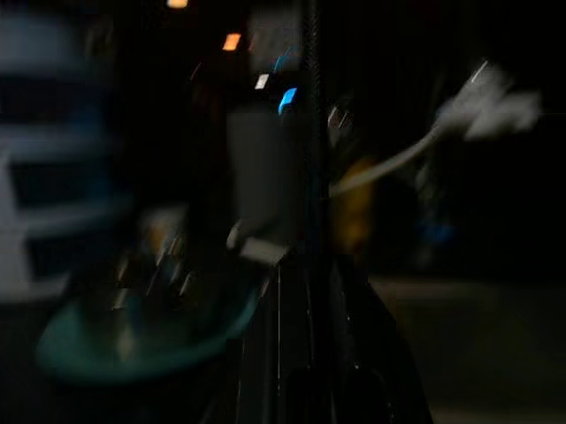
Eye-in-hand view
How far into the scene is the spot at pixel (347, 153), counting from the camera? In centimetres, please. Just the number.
56.3
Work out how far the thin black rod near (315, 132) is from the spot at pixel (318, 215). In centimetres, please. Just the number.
2.3
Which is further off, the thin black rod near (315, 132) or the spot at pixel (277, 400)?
thin black rod near (315, 132)
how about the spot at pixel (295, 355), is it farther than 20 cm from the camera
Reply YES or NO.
NO.
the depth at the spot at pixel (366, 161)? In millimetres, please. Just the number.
561
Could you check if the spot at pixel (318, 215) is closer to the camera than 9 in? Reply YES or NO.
YES.
